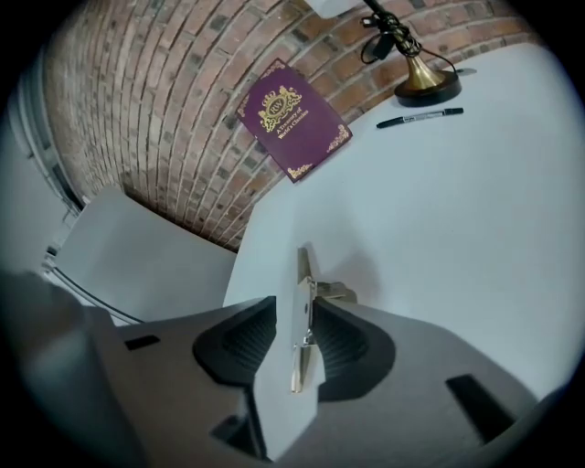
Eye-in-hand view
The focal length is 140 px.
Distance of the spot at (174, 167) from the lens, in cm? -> 39.9 cm.
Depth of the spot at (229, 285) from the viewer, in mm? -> 364 mm.
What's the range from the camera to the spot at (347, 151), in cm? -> 22.6 cm.
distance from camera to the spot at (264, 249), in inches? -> 11.7 in.
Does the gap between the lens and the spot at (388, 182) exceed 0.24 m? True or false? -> False.
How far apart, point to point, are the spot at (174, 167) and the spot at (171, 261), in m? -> 0.424 m.
